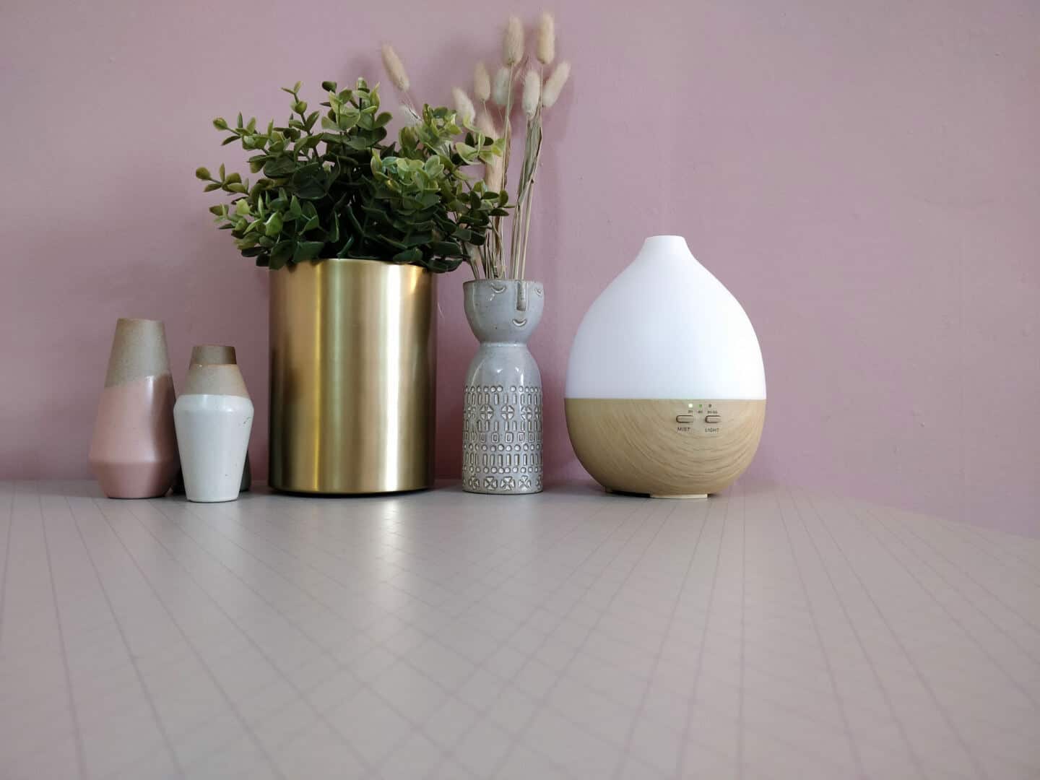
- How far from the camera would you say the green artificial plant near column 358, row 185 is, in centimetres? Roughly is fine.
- 90cm.
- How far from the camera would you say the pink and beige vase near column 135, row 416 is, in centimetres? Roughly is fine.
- 87cm.
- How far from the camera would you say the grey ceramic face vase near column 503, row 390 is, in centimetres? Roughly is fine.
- 92cm.
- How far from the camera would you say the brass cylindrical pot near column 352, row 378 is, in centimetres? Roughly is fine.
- 89cm.
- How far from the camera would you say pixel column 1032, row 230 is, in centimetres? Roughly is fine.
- 100cm.
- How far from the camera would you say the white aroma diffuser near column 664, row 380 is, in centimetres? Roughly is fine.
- 87cm.
